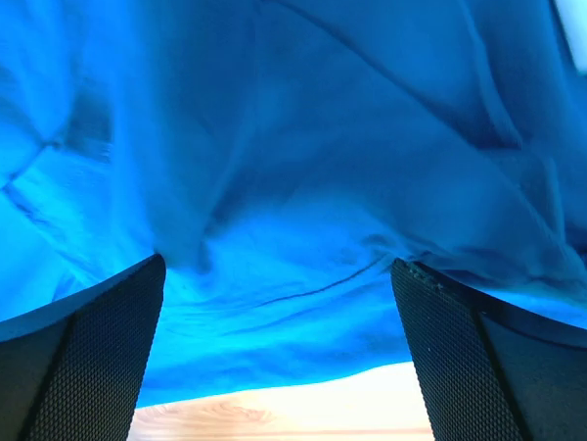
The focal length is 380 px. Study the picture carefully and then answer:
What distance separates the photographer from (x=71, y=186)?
5.81 inches

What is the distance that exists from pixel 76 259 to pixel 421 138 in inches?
5.99

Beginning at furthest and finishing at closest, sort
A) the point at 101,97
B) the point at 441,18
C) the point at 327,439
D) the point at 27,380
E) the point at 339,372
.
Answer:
the point at 327,439 → the point at 339,372 → the point at 101,97 → the point at 441,18 → the point at 27,380

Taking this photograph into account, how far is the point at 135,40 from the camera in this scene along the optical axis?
4.34 inches

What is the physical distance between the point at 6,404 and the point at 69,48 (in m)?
0.105

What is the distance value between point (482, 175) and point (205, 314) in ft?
0.420

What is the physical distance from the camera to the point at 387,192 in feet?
0.414

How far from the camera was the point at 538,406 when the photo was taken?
69 mm

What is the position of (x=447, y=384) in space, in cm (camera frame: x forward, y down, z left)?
(10.6, 4.5, -4.3)

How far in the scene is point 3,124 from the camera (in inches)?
5.35

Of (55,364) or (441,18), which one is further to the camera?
(441,18)

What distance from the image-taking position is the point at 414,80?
0.108 meters

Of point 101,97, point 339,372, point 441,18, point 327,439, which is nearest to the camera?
point 441,18

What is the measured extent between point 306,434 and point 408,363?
130 mm

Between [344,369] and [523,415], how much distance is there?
0.417 feet

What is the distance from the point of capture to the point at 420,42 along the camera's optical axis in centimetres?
10.2

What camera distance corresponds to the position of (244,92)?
0.117 m

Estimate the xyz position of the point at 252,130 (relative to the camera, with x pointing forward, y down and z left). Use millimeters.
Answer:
(123, -29, 13)

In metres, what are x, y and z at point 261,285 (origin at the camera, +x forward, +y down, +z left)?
(0.159, 0.027, 0.013)

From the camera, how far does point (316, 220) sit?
136mm

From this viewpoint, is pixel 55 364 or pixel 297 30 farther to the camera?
pixel 297 30

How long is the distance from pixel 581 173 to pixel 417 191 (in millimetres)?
46

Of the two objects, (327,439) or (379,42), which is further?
(327,439)
